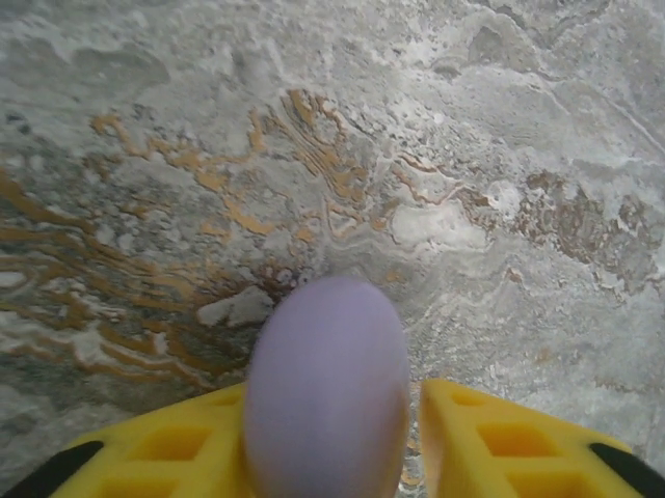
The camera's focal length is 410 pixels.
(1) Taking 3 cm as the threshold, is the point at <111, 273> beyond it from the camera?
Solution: yes
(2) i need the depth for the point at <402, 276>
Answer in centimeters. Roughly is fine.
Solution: It's roughly 11 cm from the lens.
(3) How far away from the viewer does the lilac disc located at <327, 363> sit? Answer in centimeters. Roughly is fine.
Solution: Close to 6 cm.
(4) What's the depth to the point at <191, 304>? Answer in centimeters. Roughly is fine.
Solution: It's roughly 8 cm from the lens.
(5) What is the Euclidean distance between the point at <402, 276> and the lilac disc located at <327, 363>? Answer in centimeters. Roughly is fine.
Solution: 6 cm
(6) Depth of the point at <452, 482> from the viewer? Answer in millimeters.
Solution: 65 mm or so.
